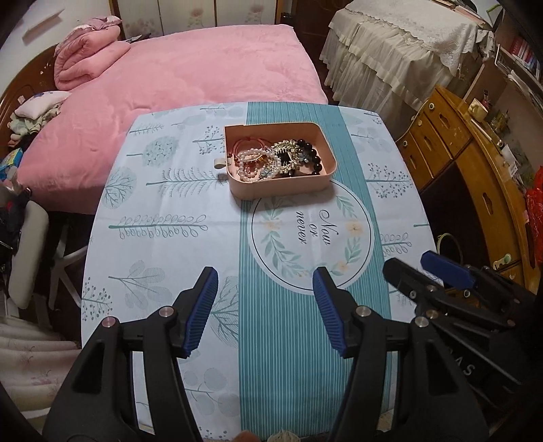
> Which is the far one, the spot at pixel (194, 61) or the spot at pixel (247, 84)?
spot at pixel (194, 61)
> Depth estimate for the spot at pixel (363, 138), please. Measure in millimeters.
423
> Estimate the true distance between the spot at pixel (247, 84) and the spot at pixel (251, 297). Measure in millimeters.
769
> What's farther from the viewpoint: the spot at pixel (119, 108) or the spot at pixel (377, 106)?
spot at pixel (377, 106)
> Guess how far the spot at pixel (111, 159) is from the lens. Measure in millimeters.
555
> 100 millimetres — is the spot at pixel (251, 297) closer than that to the camera?
no
